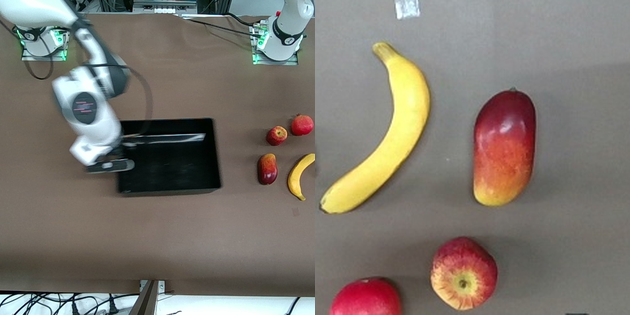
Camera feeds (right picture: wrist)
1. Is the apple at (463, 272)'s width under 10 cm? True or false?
true
